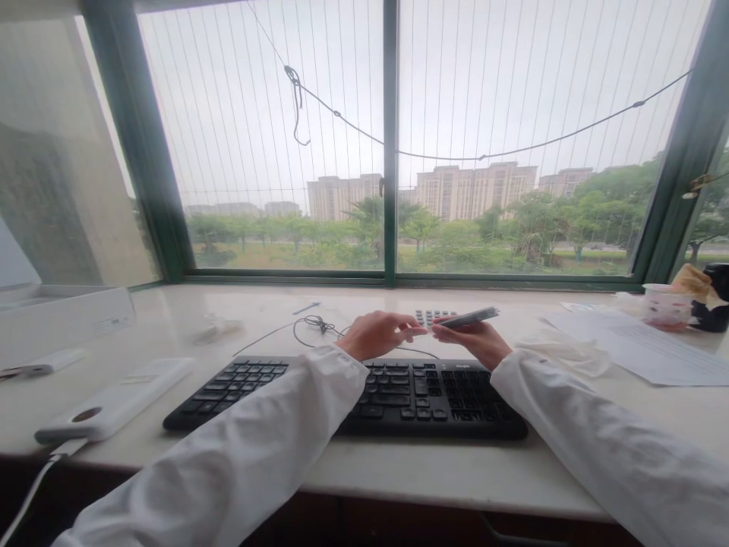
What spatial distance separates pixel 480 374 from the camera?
34.0 centimetres

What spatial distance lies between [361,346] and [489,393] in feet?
0.643

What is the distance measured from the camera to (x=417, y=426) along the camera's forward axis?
0.886ft

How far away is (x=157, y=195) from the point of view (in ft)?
3.373

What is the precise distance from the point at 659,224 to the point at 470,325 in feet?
3.164

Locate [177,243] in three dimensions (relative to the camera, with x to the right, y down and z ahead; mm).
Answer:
(-815, -175, 1156)

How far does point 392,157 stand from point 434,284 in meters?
0.615

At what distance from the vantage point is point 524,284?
2.723ft

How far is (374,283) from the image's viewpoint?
964mm

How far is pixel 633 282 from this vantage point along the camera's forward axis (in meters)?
0.754

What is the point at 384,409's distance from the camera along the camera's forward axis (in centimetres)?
29.1

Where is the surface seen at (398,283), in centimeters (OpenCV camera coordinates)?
(14.2, 5.5, 94.4)

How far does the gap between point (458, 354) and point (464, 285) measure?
521mm

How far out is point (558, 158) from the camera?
443.4 cm

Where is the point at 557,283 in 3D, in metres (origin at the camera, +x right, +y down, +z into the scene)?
(0.741, 0.050, 0.813)

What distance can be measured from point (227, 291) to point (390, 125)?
959 millimetres

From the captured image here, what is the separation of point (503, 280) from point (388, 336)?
0.697 m

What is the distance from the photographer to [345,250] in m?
6.474
